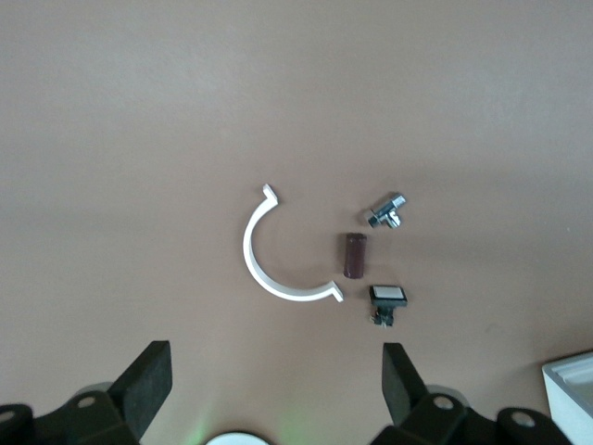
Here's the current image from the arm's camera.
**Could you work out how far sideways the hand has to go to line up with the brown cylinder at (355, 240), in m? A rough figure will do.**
right: 0.09

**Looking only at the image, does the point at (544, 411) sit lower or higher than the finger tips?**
lower

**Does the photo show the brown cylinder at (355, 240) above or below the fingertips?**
above

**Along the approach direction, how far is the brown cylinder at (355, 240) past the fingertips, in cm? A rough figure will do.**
34

